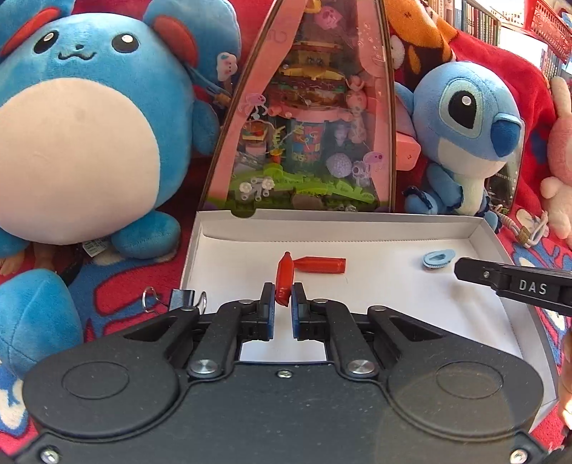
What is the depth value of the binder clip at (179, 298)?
5.7 in

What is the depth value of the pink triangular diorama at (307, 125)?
7.6 in

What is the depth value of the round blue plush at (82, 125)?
4.3 in

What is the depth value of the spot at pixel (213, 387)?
2.0 in

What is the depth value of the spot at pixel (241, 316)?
3.8 in

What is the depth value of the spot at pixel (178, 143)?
6.6 in

